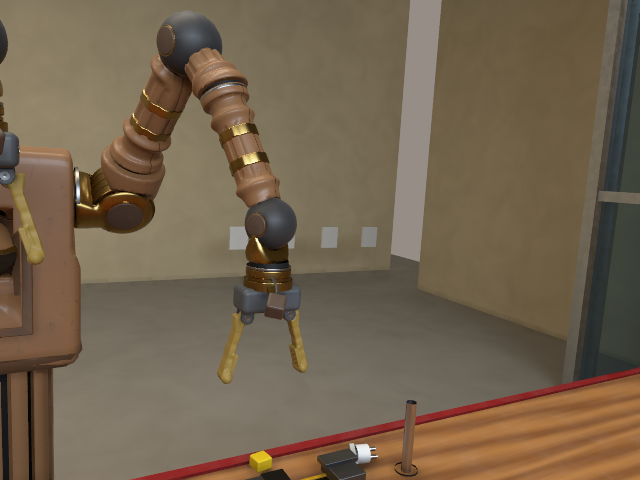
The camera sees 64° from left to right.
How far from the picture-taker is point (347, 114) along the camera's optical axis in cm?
646.9

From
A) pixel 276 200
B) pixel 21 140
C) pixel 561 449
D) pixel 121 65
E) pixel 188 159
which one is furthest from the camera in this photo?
pixel 188 159

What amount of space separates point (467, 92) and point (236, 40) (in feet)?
8.432

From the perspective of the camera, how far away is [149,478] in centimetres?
72.2

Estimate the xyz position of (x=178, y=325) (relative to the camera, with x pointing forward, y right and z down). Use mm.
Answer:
(4087, -1128, 682)

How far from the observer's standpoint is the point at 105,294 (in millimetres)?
4905

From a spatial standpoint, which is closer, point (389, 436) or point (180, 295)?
point (389, 436)

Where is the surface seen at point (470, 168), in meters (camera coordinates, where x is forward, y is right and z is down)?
(5.220, 1.533, -0.728)

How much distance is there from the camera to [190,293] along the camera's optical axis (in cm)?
513.6

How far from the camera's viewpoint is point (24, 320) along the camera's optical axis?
0.800 m

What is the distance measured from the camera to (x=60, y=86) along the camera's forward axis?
16.205ft

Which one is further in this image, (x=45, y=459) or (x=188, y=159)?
(x=188, y=159)

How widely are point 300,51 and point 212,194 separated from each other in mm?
1992

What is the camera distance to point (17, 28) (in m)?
4.712

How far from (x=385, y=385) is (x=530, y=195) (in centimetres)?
243.3

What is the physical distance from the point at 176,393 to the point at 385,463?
7.578 ft

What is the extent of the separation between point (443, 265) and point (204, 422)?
3641mm

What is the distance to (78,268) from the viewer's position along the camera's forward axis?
0.836m

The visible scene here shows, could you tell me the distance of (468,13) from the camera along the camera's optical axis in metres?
5.223

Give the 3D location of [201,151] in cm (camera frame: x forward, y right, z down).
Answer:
(566.7, -131.0, -97.9)

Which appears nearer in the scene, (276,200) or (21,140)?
(276,200)

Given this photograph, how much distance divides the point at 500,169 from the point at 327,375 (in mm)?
2791

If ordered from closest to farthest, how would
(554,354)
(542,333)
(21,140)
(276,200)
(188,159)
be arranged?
(276,200) → (554,354) → (542,333) → (21,140) → (188,159)
